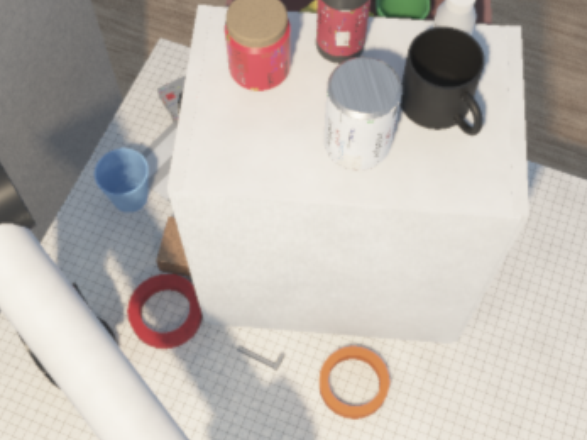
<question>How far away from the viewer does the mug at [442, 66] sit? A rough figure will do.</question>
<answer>It's roughly 97 cm from the lens.</answer>
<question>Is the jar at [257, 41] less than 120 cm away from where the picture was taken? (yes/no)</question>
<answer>Yes.</answer>
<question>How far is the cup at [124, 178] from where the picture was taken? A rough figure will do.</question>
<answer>The depth is 140 cm.</answer>
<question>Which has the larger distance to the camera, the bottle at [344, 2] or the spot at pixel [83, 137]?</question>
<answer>It would be the spot at pixel [83, 137].</answer>
